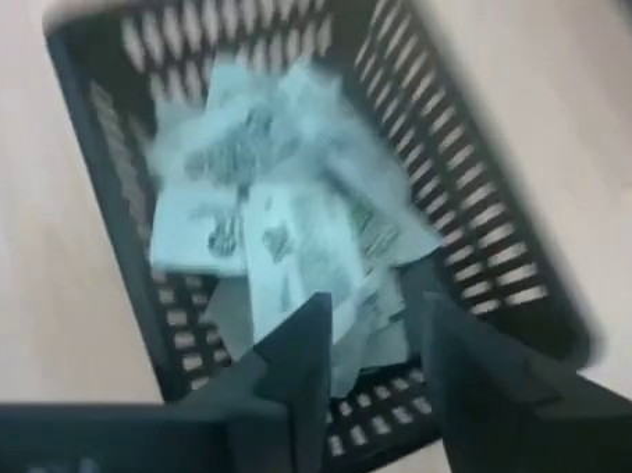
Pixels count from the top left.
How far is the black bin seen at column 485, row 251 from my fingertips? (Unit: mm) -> Distance from the fingertips to the black bin seen at column 485, row 251: 61 mm.
